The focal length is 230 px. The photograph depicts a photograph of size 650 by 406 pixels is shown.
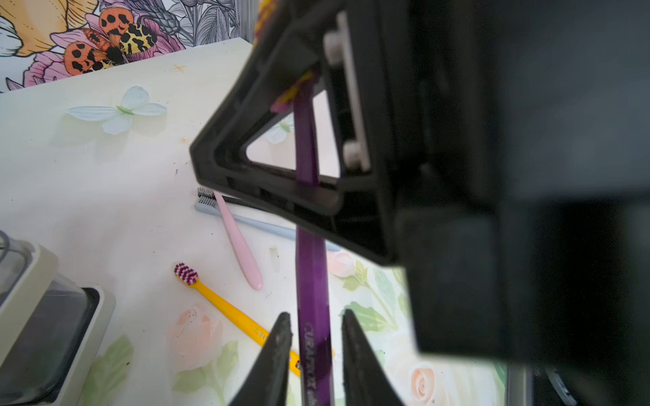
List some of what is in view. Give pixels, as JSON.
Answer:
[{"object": "purple toothbrush", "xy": [311, 274]}]

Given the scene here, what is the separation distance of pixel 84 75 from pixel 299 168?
20.13 inches

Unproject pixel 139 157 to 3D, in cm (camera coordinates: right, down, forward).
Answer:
(-23.9, -4.9, 30.6)

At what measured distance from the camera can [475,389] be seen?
23.5 cm

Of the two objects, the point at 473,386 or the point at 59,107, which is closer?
the point at 473,386

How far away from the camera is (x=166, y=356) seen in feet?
0.642

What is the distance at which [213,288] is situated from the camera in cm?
23.4

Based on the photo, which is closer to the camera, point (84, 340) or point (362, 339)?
point (362, 339)

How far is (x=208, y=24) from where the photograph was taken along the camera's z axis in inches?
20.62

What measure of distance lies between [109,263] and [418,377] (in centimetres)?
32.7

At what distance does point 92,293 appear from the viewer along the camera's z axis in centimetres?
19.4

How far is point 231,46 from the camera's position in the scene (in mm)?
542

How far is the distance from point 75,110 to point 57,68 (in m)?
0.107

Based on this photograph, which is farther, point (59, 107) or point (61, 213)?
point (59, 107)

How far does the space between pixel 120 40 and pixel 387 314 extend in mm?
602

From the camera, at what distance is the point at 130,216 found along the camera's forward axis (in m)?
0.258

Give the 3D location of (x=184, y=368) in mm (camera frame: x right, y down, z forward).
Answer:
(-113, 137, 194)

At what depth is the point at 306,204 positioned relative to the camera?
6.0cm
